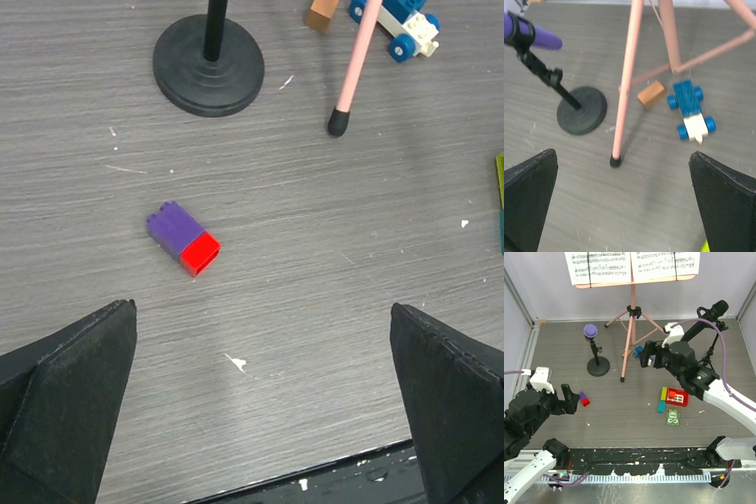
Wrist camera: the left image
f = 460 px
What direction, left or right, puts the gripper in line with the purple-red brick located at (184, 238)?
Left, that's it.
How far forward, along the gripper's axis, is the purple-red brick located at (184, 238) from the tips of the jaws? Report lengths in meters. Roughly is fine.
Approximately 0.18 meters.
